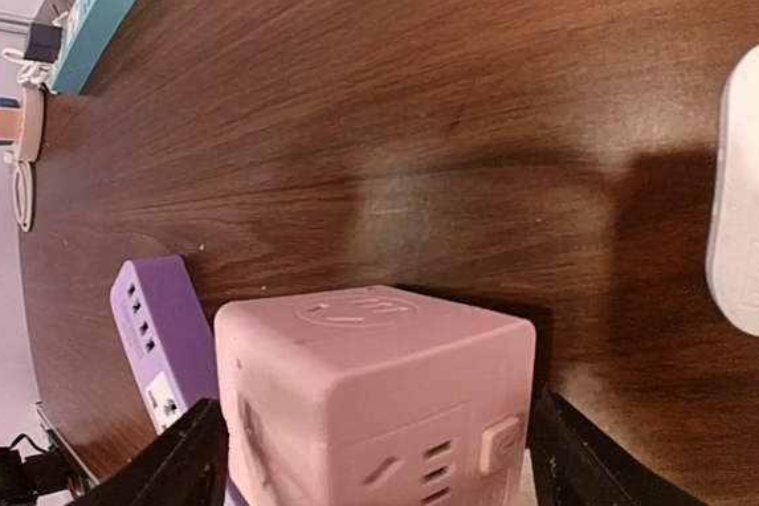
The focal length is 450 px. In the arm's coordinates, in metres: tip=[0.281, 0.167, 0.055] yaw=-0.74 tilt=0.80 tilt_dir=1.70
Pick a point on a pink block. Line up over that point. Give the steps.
Pink block: at (372, 395)
Where the gripper would land: (379, 427)
Gap right in the image ≈ 0.011 m
Gap up in the image ≈ 0.016 m
Image right, in the arm's axes = (cos(yaw), sin(yaw)) = (cos(-0.74), sin(-0.74)) = (0.738, -0.674)
Image up, in the arm's axes = (-sin(yaw), cos(yaw)) = (0.674, 0.738)
Move = gap right * image right + gap up * image up = 0.011 * (0.738, -0.674) + 0.016 * (0.674, 0.738) = (0.019, 0.004) m
Target = tip + move = (0.281, 0.167) + (0.019, 0.004) = (0.300, 0.171) m
Length of the move = sqrt(0.019^2 + 0.004^2) = 0.019 m
Lined up to begin with (within 0.02 m)? 0.019 < 0.02, so yes
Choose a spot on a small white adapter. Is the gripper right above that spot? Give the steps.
Small white adapter: at (750, 229)
Where the gripper would land: (379, 427)
Gap right in the image ≈ 0.076 m
Gap up in the image ≈ 0.043 m
Image right, in the arm's axes = (cos(yaw), sin(yaw)) = (cos(-0.74), sin(-0.74)) = (0.738, -0.674)
Image up, in the arm's axes = (-sin(yaw), cos(yaw)) = (0.674, 0.738)
Move = gap right * image right + gap up * image up = 0.076 * (0.738, -0.674) + 0.043 * (0.674, 0.738) = (0.085, -0.019) m
Target = tip + move = (0.281, 0.167) + (0.085, -0.019) = (0.366, 0.148) m
Length of the move = sqrt(0.085^2 + (-0.019)^2) = 0.087 m
Lined up (within 0.02 m)? 0.087 >= 0.02, so no
